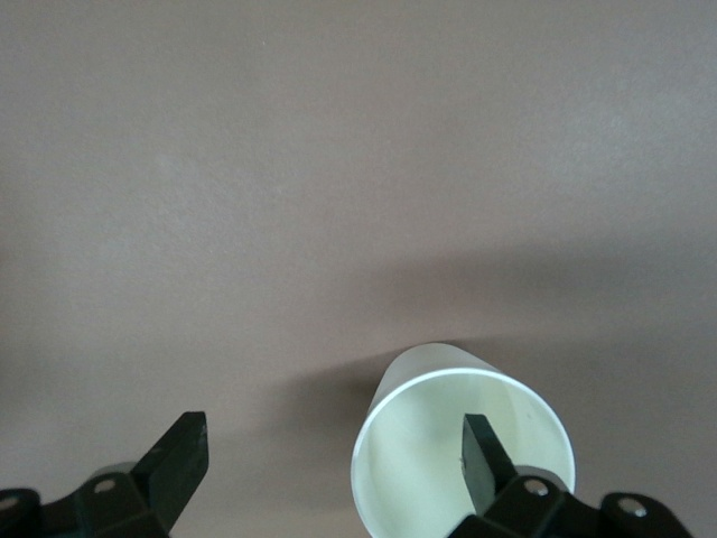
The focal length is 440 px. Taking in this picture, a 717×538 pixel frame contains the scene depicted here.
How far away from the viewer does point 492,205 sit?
8.83 inches

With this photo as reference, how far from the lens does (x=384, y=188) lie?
0.23 meters

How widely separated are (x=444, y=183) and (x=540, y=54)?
81 millimetres

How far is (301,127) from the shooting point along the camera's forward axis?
22.5 cm

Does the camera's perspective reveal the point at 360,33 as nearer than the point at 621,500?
No

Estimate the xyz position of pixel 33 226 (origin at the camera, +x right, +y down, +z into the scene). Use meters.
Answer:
(-0.178, -0.025, 0.232)

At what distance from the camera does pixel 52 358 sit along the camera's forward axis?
0.776 feet

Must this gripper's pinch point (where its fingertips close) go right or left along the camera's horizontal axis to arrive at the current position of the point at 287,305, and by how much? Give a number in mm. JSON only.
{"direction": "left", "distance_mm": 29}

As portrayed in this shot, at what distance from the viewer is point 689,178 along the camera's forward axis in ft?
0.72

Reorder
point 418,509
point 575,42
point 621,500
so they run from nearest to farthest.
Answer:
point 621,500 < point 418,509 < point 575,42

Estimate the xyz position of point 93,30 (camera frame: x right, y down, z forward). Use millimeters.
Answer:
(-140, -127, 225)

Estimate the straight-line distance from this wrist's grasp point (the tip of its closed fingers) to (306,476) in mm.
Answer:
89

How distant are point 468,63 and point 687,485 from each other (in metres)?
0.25

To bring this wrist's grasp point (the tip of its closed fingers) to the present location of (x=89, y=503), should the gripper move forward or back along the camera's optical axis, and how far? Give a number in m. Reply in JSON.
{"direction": "back", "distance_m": 0.066}

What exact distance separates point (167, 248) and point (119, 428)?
0.10 m

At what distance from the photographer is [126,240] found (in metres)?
0.23

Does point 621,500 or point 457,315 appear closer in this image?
point 621,500

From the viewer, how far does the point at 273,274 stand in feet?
0.75

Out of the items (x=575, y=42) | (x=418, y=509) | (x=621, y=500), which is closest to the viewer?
(x=621, y=500)

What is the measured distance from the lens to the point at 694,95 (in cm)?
21.8

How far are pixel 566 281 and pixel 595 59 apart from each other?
0.11m

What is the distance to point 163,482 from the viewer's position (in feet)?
0.39

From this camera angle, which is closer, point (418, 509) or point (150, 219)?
point (418, 509)

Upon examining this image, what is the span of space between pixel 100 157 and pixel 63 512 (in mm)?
186

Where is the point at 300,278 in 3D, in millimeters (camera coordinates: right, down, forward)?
(-32, 2, 230)

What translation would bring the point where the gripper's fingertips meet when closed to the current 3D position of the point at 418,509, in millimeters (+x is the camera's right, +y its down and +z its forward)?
(35, 39, 22)

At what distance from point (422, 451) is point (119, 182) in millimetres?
214
